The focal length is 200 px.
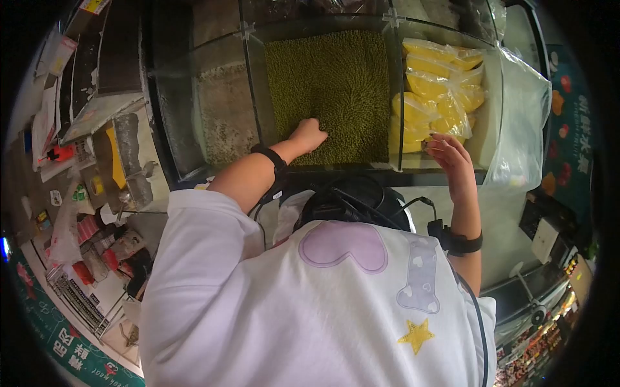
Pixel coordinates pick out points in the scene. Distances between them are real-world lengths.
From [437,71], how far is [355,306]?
1.606 feet

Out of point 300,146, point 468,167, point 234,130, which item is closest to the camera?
point 468,167

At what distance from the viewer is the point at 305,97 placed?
0.430 meters

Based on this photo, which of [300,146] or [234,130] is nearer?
[300,146]

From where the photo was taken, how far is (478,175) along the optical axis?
1.147ft

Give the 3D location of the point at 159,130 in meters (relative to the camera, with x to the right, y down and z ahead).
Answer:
(-0.373, -0.168, 0.400)

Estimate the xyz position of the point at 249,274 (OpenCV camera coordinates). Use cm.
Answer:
(-4.7, 7.2, 16.5)

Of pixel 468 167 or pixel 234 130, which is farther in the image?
pixel 234 130

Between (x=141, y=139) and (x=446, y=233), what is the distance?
980mm

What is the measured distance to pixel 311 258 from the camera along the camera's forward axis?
15.7 centimetres

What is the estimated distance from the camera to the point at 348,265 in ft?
0.483

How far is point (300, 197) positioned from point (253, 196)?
18.3 cm

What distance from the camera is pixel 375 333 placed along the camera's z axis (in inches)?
4.44

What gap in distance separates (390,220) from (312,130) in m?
0.240

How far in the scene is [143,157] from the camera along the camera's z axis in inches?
23.07

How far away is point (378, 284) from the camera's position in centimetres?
14.5

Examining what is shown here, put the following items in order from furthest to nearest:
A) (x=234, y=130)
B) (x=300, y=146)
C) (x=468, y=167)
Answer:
(x=234, y=130), (x=300, y=146), (x=468, y=167)

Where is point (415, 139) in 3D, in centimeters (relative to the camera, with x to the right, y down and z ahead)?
(28.9, -14.1, 43.4)

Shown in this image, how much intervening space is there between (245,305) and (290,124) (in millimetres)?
426

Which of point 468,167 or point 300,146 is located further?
point 300,146

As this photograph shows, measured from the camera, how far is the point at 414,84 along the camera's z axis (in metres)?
0.329

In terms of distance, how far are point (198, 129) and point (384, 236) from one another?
62.9cm

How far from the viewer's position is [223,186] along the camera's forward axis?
26.7cm
